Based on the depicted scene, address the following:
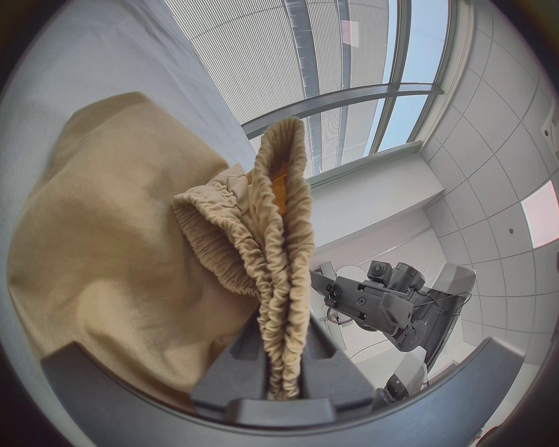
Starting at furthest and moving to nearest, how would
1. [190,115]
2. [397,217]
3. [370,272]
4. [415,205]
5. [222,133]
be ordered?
[397,217] > [415,205] > [222,133] > [190,115] > [370,272]

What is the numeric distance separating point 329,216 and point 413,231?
1.839 m

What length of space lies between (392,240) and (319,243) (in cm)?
153.0

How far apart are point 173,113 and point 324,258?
2563 mm

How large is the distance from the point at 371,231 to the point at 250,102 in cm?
233.0

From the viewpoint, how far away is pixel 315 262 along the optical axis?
244.0 cm

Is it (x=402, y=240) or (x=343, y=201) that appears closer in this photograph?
(x=343, y=201)

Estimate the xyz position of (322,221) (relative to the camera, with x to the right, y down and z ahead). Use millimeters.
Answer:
(558, -26, 1927)

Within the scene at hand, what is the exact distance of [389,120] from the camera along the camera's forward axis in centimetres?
143.7

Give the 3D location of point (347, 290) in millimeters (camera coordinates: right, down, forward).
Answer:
(95, 94, 191)

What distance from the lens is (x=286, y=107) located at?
1109 millimetres

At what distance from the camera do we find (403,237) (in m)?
2.229

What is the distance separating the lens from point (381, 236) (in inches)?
91.43

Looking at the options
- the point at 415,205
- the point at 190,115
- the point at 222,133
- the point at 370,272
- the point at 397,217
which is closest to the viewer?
the point at 370,272

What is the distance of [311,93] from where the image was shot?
41.21 inches

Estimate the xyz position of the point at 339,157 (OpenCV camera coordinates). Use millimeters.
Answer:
(805, -898, 1856)

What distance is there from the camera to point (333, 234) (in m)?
1.872

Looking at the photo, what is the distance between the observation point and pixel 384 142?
1.831m

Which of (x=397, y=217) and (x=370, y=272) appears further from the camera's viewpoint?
(x=397, y=217)

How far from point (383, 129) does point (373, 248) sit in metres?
1.873

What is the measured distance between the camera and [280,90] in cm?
96.0

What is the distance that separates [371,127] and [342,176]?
2.458ft

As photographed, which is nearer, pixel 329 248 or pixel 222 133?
pixel 222 133
